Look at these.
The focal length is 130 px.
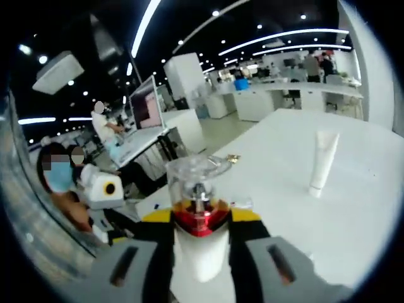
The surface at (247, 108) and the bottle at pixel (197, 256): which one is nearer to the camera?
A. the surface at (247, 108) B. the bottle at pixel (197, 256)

B

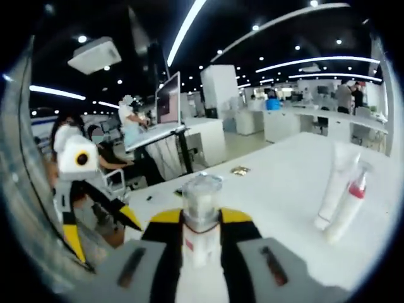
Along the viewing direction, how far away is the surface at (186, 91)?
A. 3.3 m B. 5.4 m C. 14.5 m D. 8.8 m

B

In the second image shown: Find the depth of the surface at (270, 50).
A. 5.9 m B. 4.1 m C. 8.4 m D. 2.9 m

D

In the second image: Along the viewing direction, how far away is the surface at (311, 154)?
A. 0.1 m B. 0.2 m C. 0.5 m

C

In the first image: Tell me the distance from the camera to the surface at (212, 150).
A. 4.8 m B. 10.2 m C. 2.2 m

C

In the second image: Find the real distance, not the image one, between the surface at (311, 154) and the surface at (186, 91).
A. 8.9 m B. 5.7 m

B

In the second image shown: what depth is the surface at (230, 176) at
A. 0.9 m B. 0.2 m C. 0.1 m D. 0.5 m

D

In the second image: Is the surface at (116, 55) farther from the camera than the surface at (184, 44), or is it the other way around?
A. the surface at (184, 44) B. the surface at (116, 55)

A

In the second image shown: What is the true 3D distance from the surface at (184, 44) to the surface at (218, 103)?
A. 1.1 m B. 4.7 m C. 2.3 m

C

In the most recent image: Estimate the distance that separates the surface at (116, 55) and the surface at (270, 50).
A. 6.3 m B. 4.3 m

B

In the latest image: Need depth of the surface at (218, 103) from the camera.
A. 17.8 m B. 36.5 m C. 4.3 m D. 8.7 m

C

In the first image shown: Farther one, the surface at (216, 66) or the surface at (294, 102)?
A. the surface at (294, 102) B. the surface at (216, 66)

B

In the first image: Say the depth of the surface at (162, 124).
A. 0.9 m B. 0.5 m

B

